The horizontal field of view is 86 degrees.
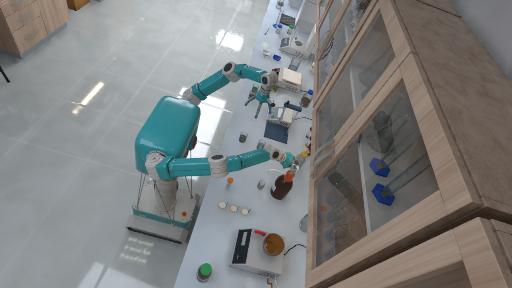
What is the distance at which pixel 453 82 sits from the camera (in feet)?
2.164

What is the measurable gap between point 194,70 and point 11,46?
1927 millimetres

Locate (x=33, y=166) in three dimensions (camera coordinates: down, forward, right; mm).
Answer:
(194, 2360, -1918)

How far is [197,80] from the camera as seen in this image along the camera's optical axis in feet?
11.880

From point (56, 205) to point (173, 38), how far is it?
2.784 m

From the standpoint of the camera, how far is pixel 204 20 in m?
4.601

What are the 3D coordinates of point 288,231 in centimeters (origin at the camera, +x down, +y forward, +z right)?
(52.9, 165.5, 19.6)

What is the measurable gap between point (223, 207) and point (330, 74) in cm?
95.8

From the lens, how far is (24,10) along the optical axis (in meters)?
2.808

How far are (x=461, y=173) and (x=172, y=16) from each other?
15.705 feet

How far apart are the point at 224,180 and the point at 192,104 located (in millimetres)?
516

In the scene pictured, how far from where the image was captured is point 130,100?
3.102 m

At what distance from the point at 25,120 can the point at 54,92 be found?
0.434 meters

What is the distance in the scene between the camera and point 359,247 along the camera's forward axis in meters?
0.665

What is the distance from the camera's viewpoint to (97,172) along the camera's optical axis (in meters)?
2.481

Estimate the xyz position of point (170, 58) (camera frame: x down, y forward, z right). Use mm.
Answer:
(-1171, 3749, -1171)

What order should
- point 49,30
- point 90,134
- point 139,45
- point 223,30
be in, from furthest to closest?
point 223,30 → point 139,45 → point 49,30 → point 90,134

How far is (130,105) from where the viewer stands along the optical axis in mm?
3058

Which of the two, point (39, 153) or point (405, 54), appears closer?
point (405, 54)

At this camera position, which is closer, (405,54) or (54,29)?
(405,54)

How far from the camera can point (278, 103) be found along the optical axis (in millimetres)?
2376

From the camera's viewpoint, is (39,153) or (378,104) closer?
(378,104)

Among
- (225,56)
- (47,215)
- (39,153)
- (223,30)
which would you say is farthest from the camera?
(223,30)
